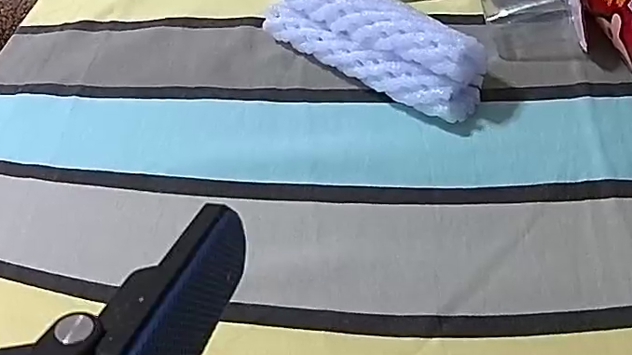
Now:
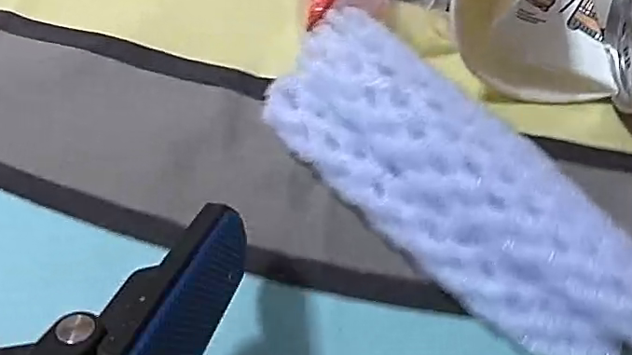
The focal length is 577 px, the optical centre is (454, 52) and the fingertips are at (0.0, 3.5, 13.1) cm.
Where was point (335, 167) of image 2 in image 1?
[299, 37]
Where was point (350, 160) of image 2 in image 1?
[306, 30]
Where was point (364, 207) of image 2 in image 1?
[314, 50]
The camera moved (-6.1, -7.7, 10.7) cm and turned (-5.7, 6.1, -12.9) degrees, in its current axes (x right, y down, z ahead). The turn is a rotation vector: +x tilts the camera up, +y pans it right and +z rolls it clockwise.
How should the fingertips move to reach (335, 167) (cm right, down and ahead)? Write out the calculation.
In image 1: (299, 37)
Lens distortion: small
Corrected for the turn = (299, 37) rotated by (5.7, -6.1, 12.9) degrees = (244, -65)
Shift in y = -65 − 167 = -232 px
Pixels from centre = -65 − 52 = -117 px
Depth = (focal length × move down − pixels from centre × move ahead) / shift = (577 × (-7.7) − (-117) × 10.7) / (-232) = (-4442.9 − (-1251.9)) / (-232) = -3191 / (-232) = 13.8 cm
Right of the camera = (x − centre x) × depth / focal length = (335 − 454) × 13.8 / 577 = -2.8 cm
Down from the camera = (y − centre y) × depth / focal length = (167 − 52) × 13.8 / 577 = 2.8 cm
From the fingertips = (right, down, depth) − fingertips = (-2.8, 2.8, 13.8) − (0.0, 3.5, 13.1) = (-2.8, -0.7, 0.7) cm
Is that point where the fingertips would close? maybe
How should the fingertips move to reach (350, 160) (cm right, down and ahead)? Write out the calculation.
In image 1: (306, 30)
Lens distortion: small
Corrected for the turn = (306, 30) rotated by (5.7, -6.1, 12.9) degrees = (252, -70)
Shift in y = -70 − 160 = -230 px
Pixels from centre = -70 − 52 = -122 px
Depth = (focal length × move down − pixels from centre × move ahead) / shift = (577 × (-7.7) − (-122) × 10.7) / (-230) = (-4442.9 − (-1305.4)) / (-230) = -3137.5 / (-230) = 13.6 cm
Right of the camera = (x − centre x) × depth / focal length = (350 − 454) × 13.6 / 577 = -2.5 cm
Down from the camera = (y − centre y) × depth / focal length = (160 − 52) × 13.6 / 577 = 2.5 cm
From the fingertips = (right, down, depth) − fingertips = (-2.5, 2.5, 13.6) − (0.0, 3.5, 13.1) = (-2.5, -1.0, 0.5) cm
Is that point where the fingertips would close? maybe
